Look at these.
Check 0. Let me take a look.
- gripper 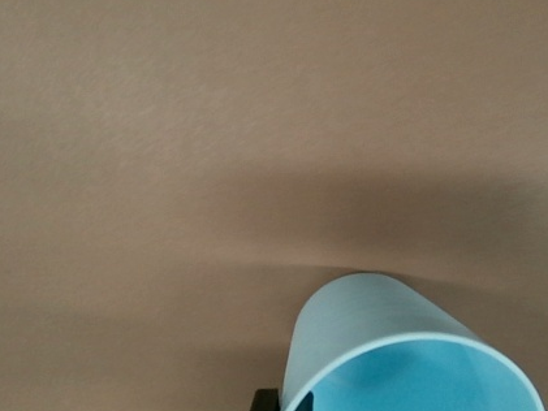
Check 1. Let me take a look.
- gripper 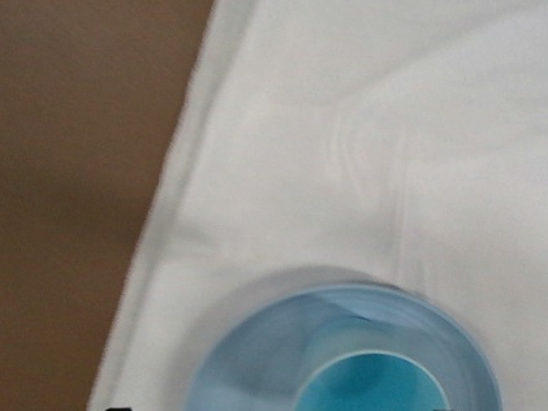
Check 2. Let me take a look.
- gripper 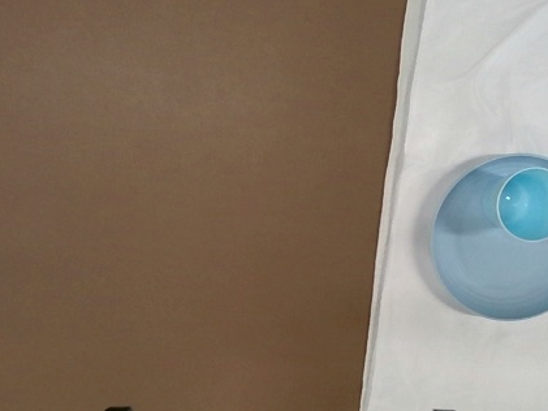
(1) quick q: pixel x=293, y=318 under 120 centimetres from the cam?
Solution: Yes
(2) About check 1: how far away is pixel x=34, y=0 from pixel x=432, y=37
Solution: 21.3 centimetres
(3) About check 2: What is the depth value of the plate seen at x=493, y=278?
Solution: 58.8 centimetres
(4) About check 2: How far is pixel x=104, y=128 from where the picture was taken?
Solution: 61.8 centimetres
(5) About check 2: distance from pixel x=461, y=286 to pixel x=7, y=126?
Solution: 57.2 centimetres
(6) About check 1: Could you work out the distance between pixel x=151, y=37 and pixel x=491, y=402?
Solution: 29.1 centimetres
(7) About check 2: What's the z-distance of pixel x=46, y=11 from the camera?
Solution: 60.9 centimetres
